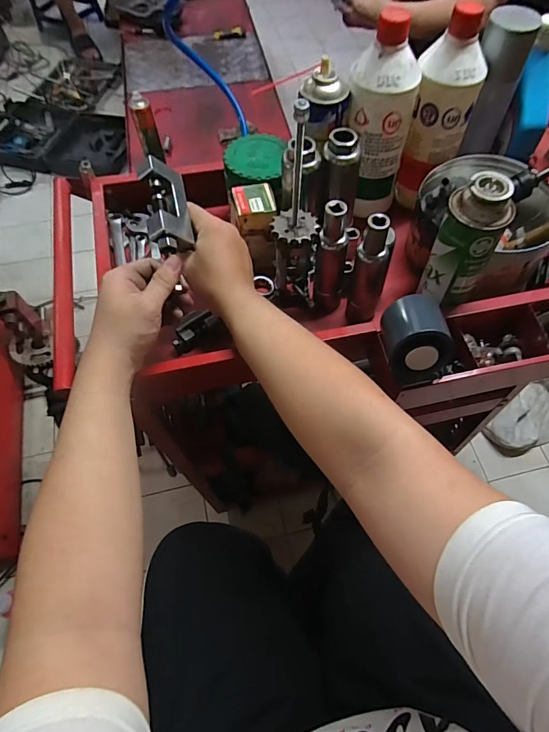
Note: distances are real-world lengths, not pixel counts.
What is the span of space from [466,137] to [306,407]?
0.530 m

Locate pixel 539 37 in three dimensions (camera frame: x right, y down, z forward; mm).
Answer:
(351, -419, 575)

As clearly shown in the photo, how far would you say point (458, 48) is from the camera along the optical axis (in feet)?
1.750

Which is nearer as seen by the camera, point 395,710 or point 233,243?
point 395,710

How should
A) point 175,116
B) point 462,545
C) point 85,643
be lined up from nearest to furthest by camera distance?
point 462,545, point 85,643, point 175,116

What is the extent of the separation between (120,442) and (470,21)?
61.6cm

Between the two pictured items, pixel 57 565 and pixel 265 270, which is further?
pixel 265 270

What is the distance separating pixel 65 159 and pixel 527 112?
6.442 feet

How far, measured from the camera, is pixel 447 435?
972mm

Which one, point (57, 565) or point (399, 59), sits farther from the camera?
point (399, 59)

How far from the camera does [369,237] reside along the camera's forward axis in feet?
1.539

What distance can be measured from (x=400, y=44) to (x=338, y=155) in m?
0.136

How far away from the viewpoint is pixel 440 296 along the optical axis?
0.494m

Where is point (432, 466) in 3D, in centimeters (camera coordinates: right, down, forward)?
(11.6, 7.5, 27.0)

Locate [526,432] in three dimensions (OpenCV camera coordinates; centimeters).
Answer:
(75.9, 20.7, 110.5)

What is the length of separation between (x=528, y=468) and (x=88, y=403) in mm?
1217

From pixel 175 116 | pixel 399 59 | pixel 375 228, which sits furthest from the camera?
pixel 175 116

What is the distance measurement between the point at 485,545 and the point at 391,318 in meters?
0.241

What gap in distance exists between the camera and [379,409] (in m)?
0.312

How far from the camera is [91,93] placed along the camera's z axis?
235.6 cm

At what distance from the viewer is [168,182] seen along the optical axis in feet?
1.611

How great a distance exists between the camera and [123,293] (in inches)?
17.02

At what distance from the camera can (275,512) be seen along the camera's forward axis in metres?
1.015
